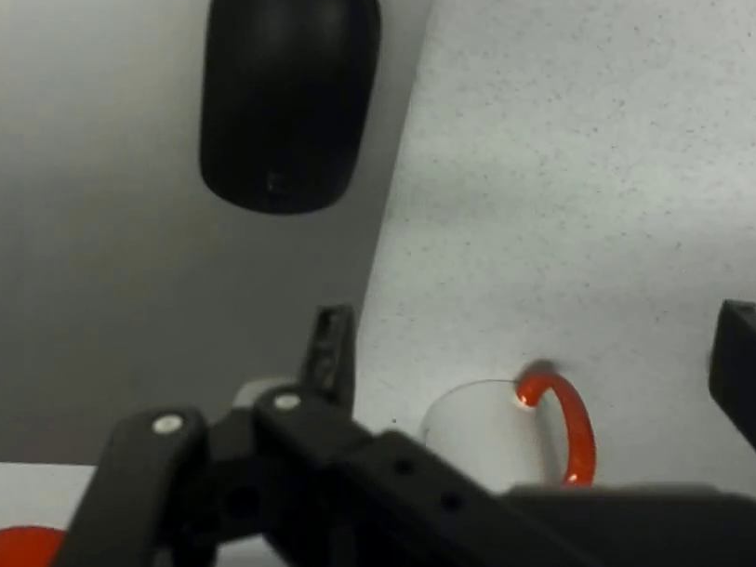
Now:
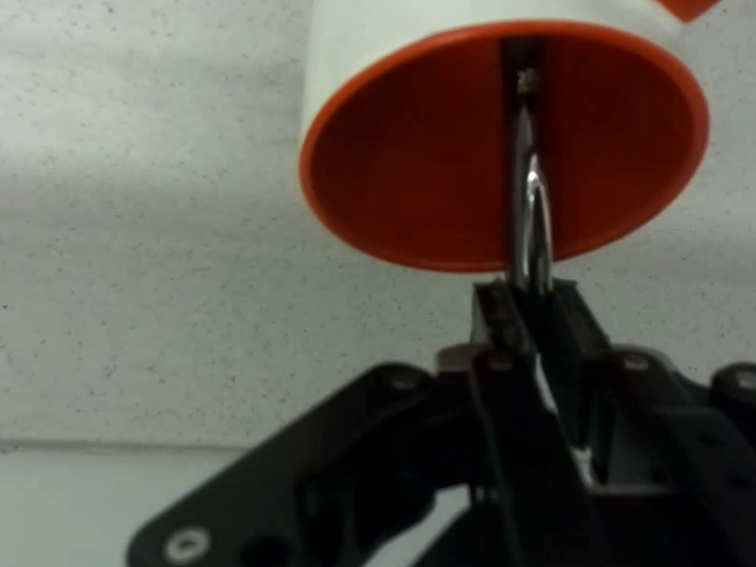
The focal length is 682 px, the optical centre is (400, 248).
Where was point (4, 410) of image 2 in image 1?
out of view
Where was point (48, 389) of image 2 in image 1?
out of view
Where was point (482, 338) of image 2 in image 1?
on the gripper
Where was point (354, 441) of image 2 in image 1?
on the gripper
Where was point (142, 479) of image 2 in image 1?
out of view
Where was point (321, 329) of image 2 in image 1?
out of view
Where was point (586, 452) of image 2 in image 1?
on the gripper
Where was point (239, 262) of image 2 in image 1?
out of view
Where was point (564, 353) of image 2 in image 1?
on the gripper
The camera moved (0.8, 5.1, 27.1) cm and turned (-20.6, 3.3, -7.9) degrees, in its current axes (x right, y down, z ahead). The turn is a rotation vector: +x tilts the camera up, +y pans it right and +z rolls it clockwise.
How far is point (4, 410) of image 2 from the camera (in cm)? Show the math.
In image 1: out of view, so can't triangulate
Estimated depth: about 28.8 cm
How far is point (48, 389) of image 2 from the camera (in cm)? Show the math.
In image 1: out of view, so can't triangulate
Estimated depth: about 29.5 cm
